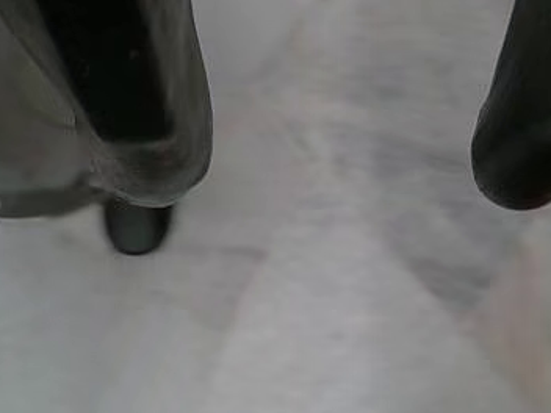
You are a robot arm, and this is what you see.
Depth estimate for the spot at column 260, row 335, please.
Roughly 58.6cm.
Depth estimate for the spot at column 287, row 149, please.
The camera is 60.6cm from the spot at column 287, row 149.
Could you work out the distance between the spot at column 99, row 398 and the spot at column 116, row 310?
Approximately 8.1cm.
